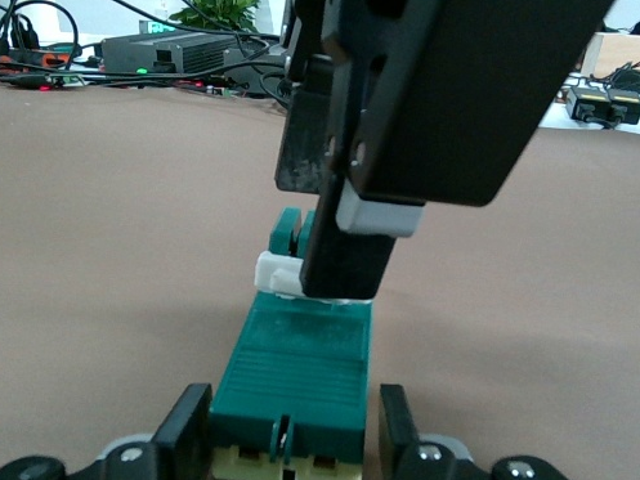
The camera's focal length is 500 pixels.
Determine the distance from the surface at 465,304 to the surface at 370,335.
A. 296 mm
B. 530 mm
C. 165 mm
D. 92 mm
D
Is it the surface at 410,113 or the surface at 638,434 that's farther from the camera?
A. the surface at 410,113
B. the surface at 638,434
B
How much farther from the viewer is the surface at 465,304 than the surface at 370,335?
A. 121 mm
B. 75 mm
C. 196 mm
B
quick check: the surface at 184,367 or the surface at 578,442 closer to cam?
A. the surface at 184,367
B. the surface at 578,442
B
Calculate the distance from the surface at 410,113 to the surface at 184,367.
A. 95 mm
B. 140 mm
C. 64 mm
B
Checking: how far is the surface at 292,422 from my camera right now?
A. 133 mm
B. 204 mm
A
